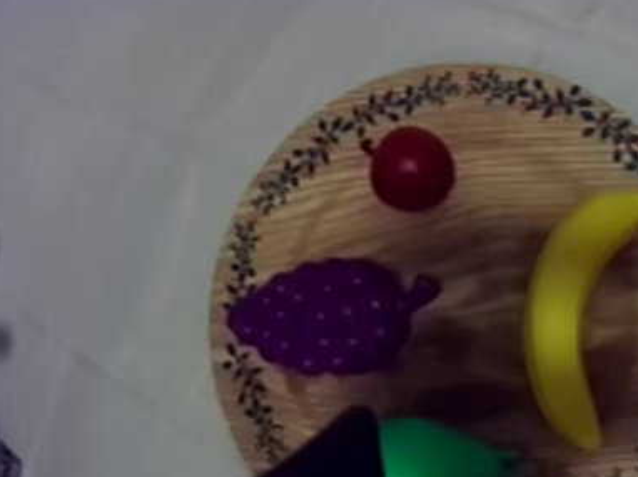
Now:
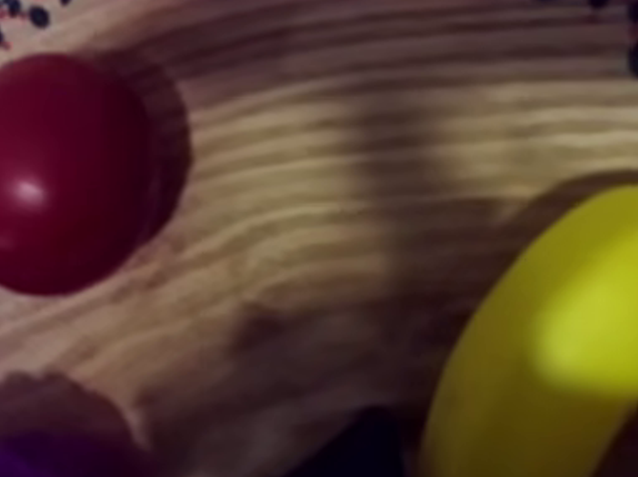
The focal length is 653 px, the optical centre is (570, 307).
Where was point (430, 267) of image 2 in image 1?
[541, 224]
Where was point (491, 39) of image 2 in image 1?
[567, 149]
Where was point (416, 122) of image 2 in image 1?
[541, 175]
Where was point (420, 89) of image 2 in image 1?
[542, 164]
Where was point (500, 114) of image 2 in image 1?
[569, 173]
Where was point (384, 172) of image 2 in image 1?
[527, 192]
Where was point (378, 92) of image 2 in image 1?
[528, 164]
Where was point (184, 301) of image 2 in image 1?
[444, 230]
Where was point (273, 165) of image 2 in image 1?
[488, 185]
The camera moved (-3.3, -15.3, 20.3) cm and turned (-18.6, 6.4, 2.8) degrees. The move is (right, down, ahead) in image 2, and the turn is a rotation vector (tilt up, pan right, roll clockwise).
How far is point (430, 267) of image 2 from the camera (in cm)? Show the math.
In image 1: (541, 224)
Lens distortion: small
Without the rotation = (541, 224) rotated by (18.6, -6.4, -2.8) degrees = (450, -8)
Disparity in y = -8 − 267 = -275 px
Pixels from centre = -8 − 307 = -315 px
Depth = (focal length × move down − pixels from centre × move ahead) / disparity = (653 × (-15.3) − (-315) × 20.3) / (-275) = (-9990.9 − (-6394.5)) / (-275) = -3596.4 / (-275) = 13.1 cm
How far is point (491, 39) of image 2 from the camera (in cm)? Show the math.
In image 1: (567, 149)
Lens distortion: too large to triangulate
Depth by eye ≈ 11.6 cm
